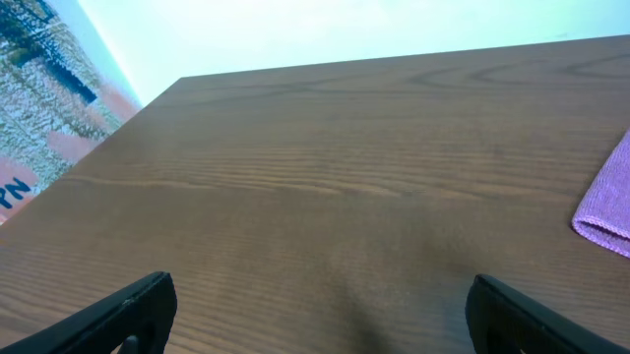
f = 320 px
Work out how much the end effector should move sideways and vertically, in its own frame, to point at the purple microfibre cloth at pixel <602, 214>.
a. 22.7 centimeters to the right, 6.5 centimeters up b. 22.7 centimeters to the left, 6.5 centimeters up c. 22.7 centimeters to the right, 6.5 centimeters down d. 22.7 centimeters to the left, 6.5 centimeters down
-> c
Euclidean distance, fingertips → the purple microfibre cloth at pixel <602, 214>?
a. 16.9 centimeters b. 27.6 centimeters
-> b
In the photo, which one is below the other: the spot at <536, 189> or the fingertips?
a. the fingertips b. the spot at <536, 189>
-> a
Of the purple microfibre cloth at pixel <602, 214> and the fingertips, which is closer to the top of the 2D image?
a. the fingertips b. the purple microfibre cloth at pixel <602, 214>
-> b
